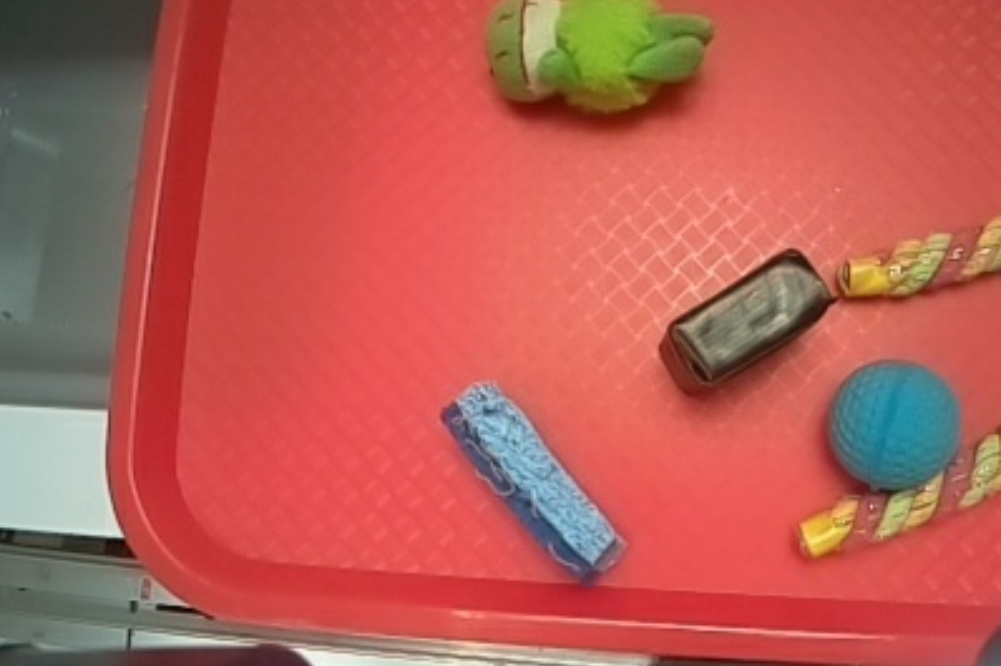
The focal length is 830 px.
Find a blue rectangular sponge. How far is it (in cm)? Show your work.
Position in the image: (534, 478)
Endpoints: (464, 395), (602, 571)
Size in the image = √((602 − 464)² + (571 − 395)²) = 224 px
True size ≈ 7.1 cm
Depth = focal length × true size ÷ size in the image = 830 × 7.1 ÷ 224 = 26.3 cm
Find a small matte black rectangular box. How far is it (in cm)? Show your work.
Position in the image: (748, 322)
Endpoints: (723, 289), (766, 356)
Size in the image = √((766 − 723)² + (356 − 289)²) = 80 px
True size ≈ 2.4 cm
Depth = focal length × true size ÷ size in the image = 830 × 2.4 ÷ 80 = 24.9 cm
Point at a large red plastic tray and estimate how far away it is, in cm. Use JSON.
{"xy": [320, 114], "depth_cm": 30.1}
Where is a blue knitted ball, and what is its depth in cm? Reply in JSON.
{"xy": [894, 425], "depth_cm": 24.8}
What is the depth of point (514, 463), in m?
0.261
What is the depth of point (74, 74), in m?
0.323
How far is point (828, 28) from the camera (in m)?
0.296
